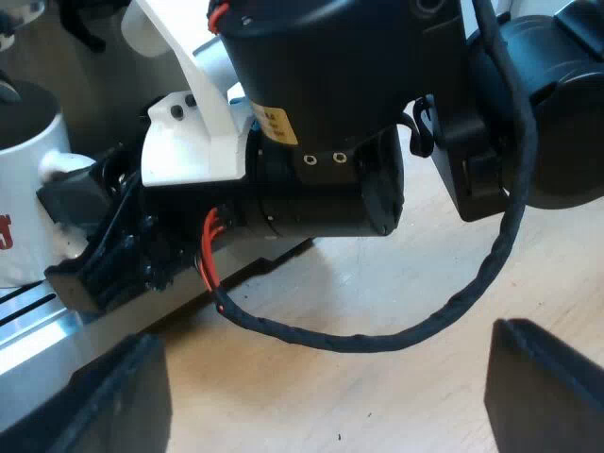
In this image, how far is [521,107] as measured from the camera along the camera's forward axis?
18.1 cm

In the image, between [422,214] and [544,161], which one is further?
[422,214]

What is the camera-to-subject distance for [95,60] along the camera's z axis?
1.277 ft

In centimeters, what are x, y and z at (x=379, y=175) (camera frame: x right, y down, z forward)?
(2.7, -2.5, 22.1)

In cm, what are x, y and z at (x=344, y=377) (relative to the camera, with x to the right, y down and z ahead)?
(2.4, 9.2, 38.6)

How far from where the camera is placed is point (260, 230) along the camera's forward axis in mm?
246

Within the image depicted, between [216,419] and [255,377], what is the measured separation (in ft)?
0.12

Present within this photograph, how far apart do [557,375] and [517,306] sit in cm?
38.5

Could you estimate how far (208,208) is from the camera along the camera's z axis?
247 millimetres

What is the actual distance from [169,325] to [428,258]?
0.22 meters

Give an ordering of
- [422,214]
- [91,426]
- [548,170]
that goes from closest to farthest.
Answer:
[91,426], [548,170], [422,214]

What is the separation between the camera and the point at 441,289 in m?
0.46

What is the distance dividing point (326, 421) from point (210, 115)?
21.6 cm

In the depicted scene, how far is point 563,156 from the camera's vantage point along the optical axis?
197 mm

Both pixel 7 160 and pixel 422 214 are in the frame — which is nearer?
pixel 7 160

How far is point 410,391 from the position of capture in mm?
384

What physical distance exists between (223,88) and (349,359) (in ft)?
0.77

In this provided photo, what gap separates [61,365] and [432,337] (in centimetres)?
24.9

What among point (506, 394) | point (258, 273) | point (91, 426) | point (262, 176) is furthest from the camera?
point (258, 273)

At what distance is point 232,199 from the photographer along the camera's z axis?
0.782ft

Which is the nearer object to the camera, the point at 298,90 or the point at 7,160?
the point at 298,90

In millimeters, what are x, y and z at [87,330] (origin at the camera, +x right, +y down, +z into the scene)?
(-129, 52, 334)

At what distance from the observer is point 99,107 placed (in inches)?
16.17
